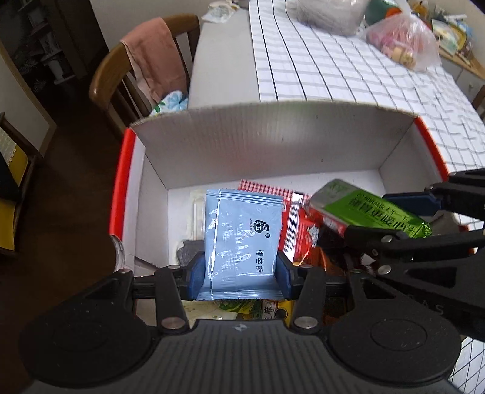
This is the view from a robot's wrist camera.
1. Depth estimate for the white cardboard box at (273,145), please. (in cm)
Approximately 21.2 cm
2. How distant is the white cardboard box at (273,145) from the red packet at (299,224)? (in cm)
Approximately 7.9 cm
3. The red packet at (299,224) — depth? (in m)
Approximately 0.201 m
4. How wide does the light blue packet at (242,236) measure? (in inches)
Approximately 1.9 in
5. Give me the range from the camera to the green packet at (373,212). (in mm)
Approximately 154 mm
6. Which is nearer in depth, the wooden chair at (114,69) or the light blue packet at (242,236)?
The light blue packet
